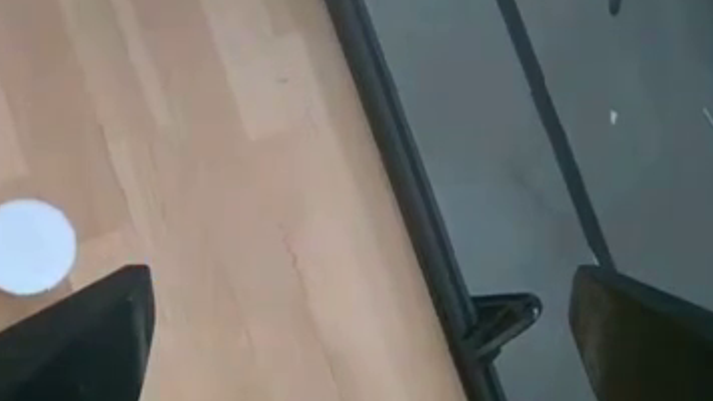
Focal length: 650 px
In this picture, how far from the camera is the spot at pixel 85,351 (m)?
Looks like 0.076 m.

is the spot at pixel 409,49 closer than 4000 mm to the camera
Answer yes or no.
yes

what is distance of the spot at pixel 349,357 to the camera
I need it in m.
Estimated at 0.454 m.

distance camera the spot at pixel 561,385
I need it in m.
Roughly 1.783 m from the viewpoint.

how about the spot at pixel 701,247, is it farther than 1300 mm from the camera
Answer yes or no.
yes

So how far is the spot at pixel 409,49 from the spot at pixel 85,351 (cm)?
That's roughly 166.6 cm.

